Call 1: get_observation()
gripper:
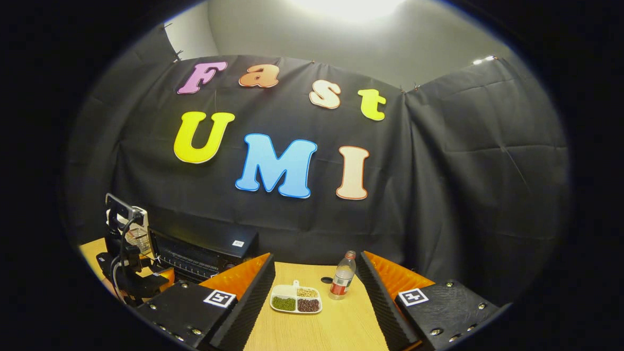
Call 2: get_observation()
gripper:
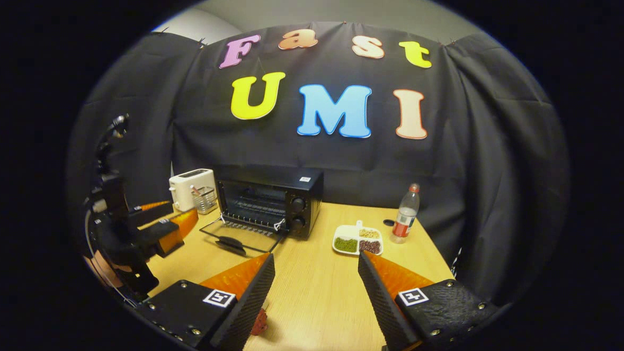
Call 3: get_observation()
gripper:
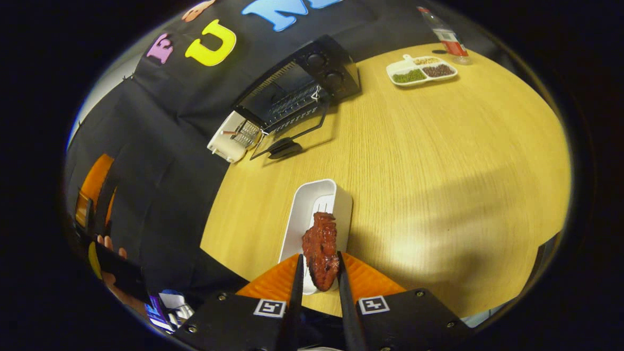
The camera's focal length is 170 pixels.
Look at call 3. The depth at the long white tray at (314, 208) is 24.7 cm.
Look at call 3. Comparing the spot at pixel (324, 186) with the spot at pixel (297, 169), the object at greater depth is the spot at pixel (297, 169).
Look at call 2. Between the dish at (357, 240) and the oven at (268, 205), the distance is 34.4 cm.
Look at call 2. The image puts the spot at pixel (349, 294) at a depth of 26.5 cm.
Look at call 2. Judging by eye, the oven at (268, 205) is 60.6 cm from the camera.
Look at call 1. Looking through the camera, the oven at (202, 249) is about 31.6 cm away.
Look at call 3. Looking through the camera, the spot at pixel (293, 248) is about 20.4 cm away.
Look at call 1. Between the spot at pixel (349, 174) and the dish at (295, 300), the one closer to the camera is the dish at (295, 300).
